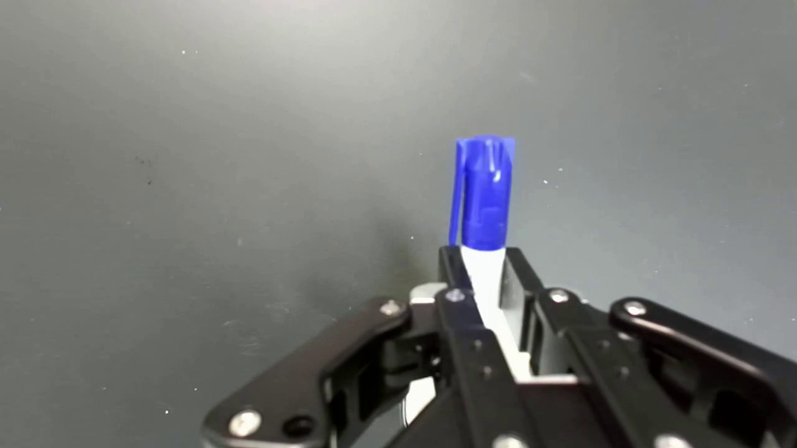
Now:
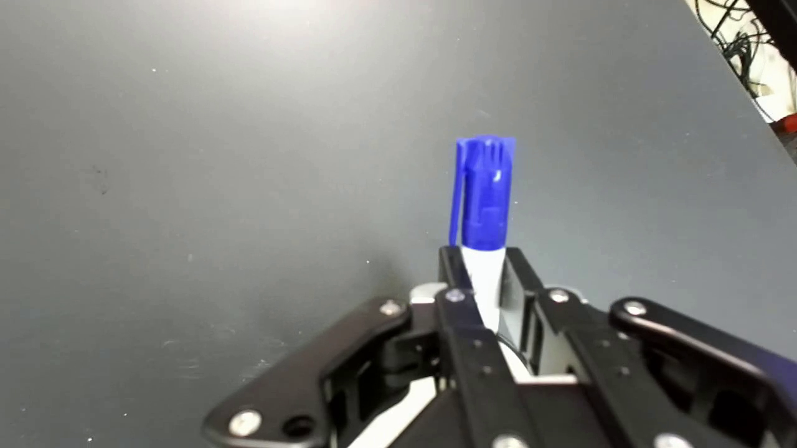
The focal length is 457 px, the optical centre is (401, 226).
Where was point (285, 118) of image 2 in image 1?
[320, 94]
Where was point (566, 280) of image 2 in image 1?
[612, 247]
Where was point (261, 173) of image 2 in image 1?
[301, 154]
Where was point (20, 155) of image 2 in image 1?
[64, 149]
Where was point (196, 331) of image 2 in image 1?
[252, 312]
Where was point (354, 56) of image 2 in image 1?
[387, 21]
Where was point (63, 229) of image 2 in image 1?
[116, 221]
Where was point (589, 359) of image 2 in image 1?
on the gripper
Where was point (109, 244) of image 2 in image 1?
[162, 233]
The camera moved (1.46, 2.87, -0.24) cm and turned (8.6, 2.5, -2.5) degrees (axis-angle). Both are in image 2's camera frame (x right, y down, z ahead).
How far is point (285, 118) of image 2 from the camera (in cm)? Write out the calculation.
In image 1: (320, 94)
Lens distortion: small
Without the rotation = (320, 94) rotated by (-8.6, -2.5, 2.5) degrees = (306, 161)
Shift in y = 161 - 118 = 43 px
Pixels from centre = 161 - 226 = -65 px
Depth = (focal length * move down - pixels from centre * move ahead) / shift = (457 * 2.87 - (-65) * (-0.24)) / 43 = (1311.59 - 15.6) / 43 = 1295.99 / 43 = 30.1 cm
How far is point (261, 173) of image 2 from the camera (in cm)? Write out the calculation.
In image 1: (301, 154)
Lens distortion: small
Without the rotation = (301, 154) rotated by (-8.6, -2.5, 2.5) degrees = (283, 218)
Shift in y = 218 - 173 = 45 px
Pixels from centre = 218 - 226 = -8 px
Depth = (focal length * move down - pixels from centre * move ahead) / shift = (457 * 2.87 - (-8) * (-0.24)) / 45 = (1311.59 - 1.92) / 45 = 1309.67 / 45 = 29.1 cm
